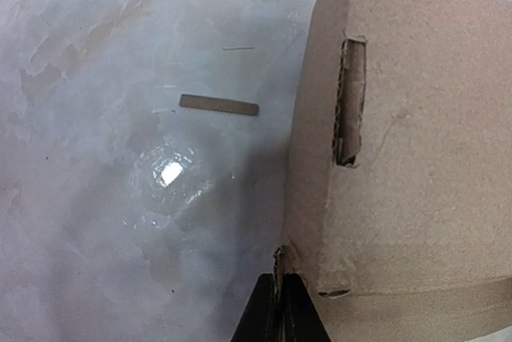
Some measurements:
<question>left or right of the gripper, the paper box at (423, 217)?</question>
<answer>right</answer>
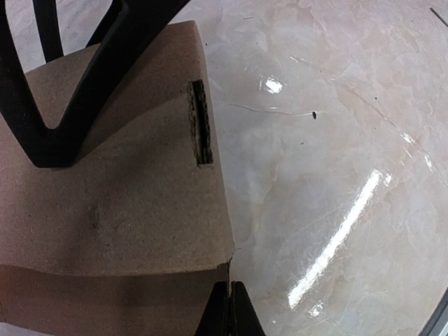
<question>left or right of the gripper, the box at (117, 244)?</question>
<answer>left</answer>
